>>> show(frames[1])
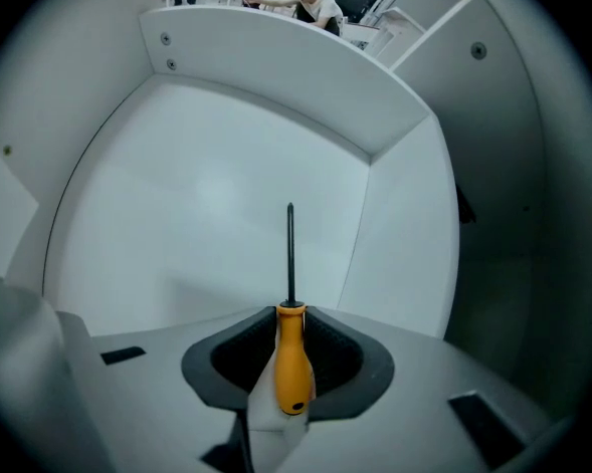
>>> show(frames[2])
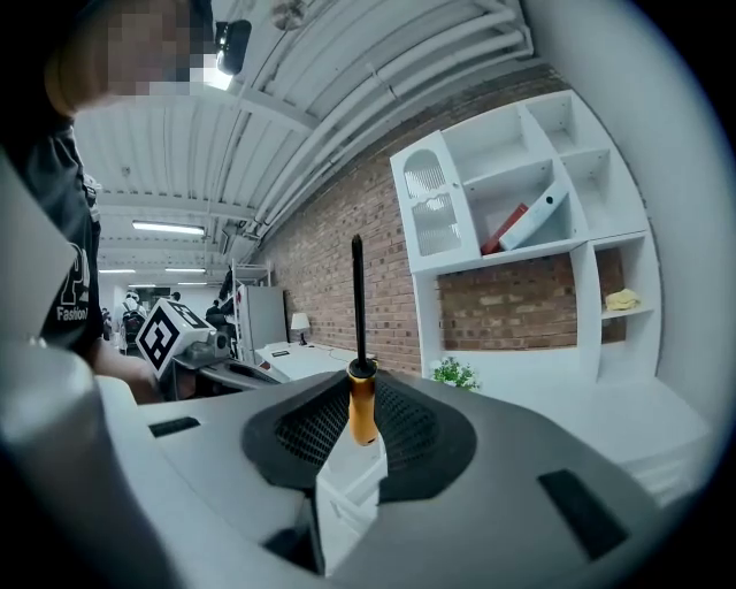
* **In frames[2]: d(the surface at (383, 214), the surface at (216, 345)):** 1.30 meters.
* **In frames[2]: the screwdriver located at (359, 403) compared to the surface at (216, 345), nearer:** The screwdriver located at (359, 403).
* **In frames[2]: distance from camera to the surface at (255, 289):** 2.08 meters.
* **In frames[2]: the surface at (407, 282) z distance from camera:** 1.14 meters.
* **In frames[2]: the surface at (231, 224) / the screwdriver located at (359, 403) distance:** 4.05 meters.
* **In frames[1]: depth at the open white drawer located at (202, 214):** 0.10 meters.
